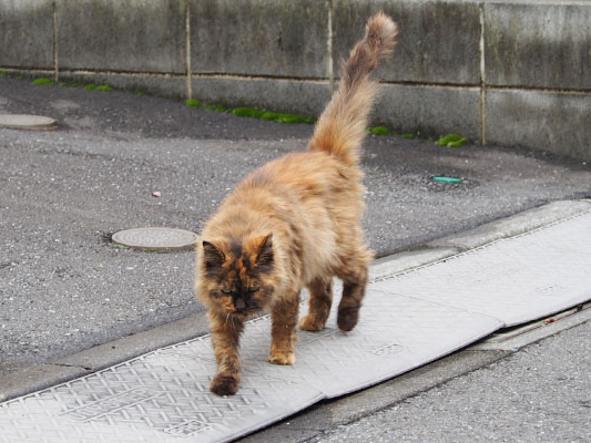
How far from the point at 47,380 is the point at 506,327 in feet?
9.09

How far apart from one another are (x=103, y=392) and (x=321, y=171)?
71.6 inches

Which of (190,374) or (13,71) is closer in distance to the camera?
(190,374)

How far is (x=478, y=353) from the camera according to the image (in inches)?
232

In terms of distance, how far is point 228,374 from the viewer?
5.13 m

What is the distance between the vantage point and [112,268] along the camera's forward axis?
705 centimetres

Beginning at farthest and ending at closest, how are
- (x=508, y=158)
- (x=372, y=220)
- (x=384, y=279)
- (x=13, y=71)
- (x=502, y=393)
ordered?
(x=13, y=71) > (x=508, y=158) > (x=372, y=220) > (x=384, y=279) > (x=502, y=393)

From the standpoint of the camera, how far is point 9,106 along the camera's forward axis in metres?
11.7

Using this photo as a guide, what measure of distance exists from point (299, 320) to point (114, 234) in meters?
2.15

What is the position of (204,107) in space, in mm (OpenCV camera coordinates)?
(-1091, -1363, 12051)

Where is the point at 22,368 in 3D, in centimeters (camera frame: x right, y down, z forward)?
(-147, 79, 543)

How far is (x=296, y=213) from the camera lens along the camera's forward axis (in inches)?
217

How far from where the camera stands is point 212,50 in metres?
11.8

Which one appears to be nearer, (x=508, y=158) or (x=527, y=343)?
(x=527, y=343)

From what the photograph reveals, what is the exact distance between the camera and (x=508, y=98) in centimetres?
1056

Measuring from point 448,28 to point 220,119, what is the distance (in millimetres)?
2839

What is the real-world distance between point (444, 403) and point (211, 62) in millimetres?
7539

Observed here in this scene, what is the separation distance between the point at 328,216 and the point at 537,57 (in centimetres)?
534

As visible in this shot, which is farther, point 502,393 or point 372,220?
point 372,220

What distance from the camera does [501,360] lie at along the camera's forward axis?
5.74 m

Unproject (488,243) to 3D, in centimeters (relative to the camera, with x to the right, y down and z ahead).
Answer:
(152, 17, 792)

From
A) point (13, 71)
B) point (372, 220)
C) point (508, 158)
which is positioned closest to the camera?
point (372, 220)

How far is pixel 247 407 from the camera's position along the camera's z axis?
16.3 feet
